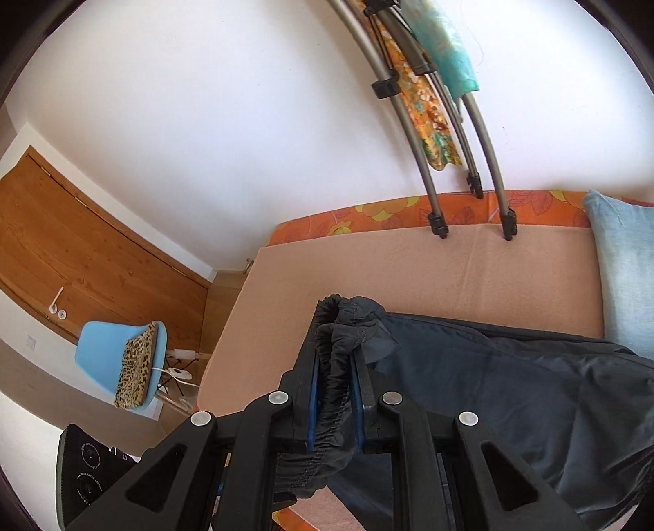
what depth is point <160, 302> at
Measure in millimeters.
about 1415 mm
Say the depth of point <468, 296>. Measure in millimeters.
about 312 mm
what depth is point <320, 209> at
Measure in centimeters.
about 65.6 cm
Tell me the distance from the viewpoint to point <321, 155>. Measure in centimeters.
about 47.3 cm
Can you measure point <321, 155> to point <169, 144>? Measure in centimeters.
about 48.9 cm
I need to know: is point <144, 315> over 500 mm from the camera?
yes
